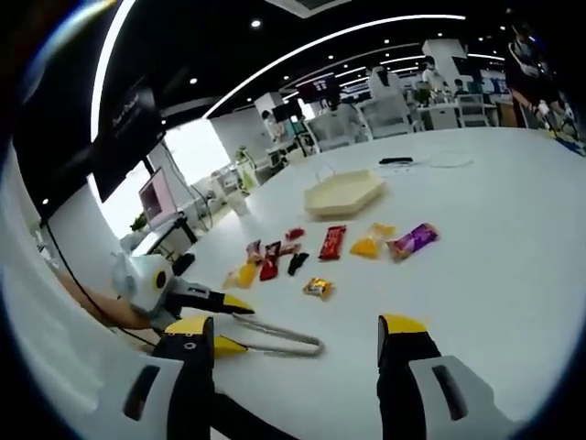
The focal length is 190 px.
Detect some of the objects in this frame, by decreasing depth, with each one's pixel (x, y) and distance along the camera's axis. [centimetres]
white office chair: [327, 131]; 196.8 cm
white office chair: [388, 115]; 144.8 cm
computer monitor: [157, 202]; 75.6 cm
beige tray: [345, 193]; 48.4 cm
red candy packet: [293, 234]; 40.7 cm
yellow candy packet: [243, 277]; 33.9 cm
red candy packet: [269, 269]; 33.8 cm
red candy packet: [331, 246]; 31.6 cm
yellow candy packet: [368, 246]; 27.7 cm
yellow candy packet: [320, 288]; 25.2 cm
purple candy bar: [425, 234]; 24.1 cm

